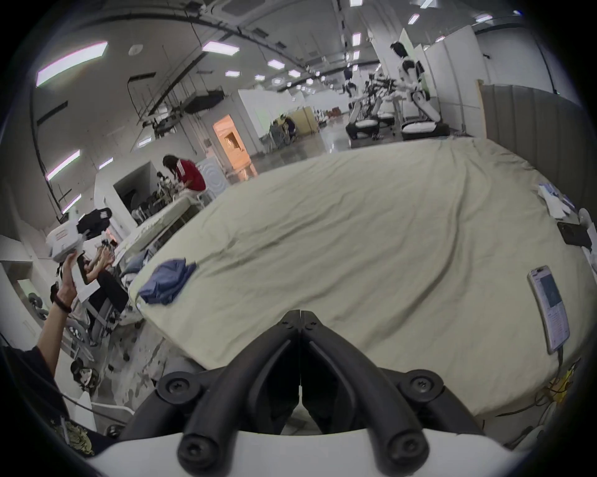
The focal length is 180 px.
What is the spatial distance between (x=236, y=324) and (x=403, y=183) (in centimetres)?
53.9

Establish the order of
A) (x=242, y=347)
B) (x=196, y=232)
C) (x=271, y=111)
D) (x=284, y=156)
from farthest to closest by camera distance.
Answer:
1. (x=271, y=111)
2. (x=284, y=156)
3. (x=196, y=232)
4. (x=242, y=347)

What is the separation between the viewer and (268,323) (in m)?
0.258

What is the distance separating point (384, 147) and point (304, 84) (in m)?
7.968

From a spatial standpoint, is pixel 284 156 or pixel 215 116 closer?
pixel 284 156

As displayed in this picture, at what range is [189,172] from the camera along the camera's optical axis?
2.054m

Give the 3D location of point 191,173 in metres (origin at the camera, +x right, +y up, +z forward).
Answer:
(-1.498, 0.911, 2.077)

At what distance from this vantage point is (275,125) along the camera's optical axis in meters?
6.166

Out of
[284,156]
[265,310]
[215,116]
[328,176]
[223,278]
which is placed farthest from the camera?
[215,116]

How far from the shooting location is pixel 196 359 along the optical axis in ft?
0.784

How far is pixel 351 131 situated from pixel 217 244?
376.6 cm

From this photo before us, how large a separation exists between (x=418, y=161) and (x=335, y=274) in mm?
564

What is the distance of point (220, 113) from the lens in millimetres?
5937

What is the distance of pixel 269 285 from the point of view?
326mm

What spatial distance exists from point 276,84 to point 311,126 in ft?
8.697

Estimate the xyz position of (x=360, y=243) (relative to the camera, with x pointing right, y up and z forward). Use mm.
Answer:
(119, -9, 324)

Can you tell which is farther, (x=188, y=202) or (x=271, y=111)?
(x=271, y=111)

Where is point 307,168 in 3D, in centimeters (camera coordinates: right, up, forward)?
(5.0, 37.6, 89.2)

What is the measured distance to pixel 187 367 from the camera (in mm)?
224

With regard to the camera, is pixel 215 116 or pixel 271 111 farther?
pixel 271 111

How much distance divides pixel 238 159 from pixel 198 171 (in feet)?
19.161

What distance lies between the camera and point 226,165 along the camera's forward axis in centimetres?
718.9

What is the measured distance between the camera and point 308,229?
424 millimetres
